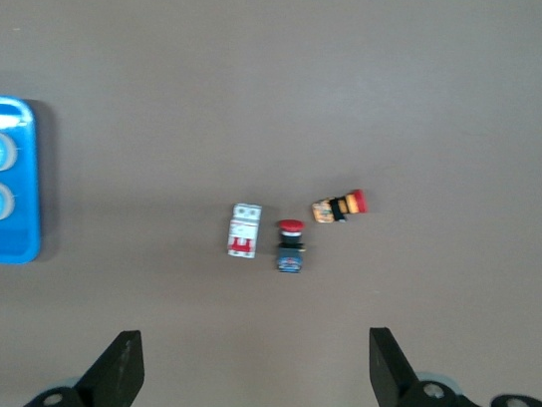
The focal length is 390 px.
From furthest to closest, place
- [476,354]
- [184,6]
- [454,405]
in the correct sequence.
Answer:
[476,354], [184,6], [454,405]

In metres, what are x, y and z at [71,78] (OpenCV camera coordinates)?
(-0.312, -0.196, 0.603)

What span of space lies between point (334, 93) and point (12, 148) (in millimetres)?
515

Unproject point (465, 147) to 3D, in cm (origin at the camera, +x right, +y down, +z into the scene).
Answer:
(29.8, -8.6, 57.8)

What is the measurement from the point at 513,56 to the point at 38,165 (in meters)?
0.756

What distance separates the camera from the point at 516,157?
57.4 centimetres

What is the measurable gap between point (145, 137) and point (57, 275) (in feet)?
0.929

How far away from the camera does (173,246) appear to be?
2.083 feet

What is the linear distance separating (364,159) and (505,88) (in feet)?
0.767

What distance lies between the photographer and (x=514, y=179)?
1.902ft

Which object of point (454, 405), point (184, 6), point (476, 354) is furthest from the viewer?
point (476, 354)

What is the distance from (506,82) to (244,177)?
0.420m

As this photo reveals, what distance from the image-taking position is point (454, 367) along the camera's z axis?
635mm

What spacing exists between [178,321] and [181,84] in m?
0.387

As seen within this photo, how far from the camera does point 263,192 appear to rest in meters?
0.610

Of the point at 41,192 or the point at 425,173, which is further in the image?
the point at 41,192

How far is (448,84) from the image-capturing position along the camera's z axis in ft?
1.853

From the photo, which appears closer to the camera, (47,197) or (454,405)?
(454,405)

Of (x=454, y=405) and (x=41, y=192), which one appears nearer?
(x=454, y=405)

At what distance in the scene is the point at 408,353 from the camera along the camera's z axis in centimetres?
63.7

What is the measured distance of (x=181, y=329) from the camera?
657 millimetres

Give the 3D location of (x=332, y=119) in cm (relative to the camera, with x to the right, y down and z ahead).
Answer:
(9.4, -12.9, 58.5)

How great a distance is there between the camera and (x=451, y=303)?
61.8 cm
